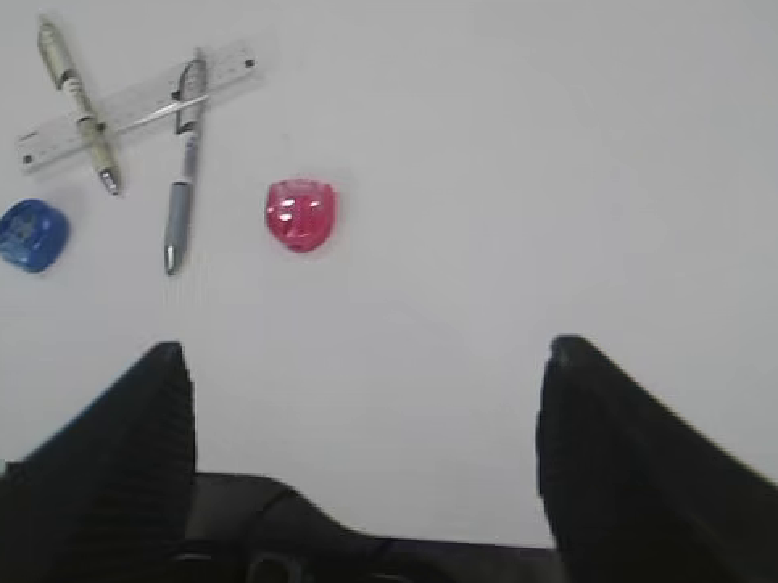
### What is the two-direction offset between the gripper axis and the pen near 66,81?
18.1 cm left and 7.0 cm down

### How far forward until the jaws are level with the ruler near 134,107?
about 37.7 cm

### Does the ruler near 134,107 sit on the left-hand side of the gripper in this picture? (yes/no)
yes

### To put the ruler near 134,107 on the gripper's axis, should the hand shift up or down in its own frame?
down

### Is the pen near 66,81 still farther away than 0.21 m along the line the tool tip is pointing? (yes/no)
yes

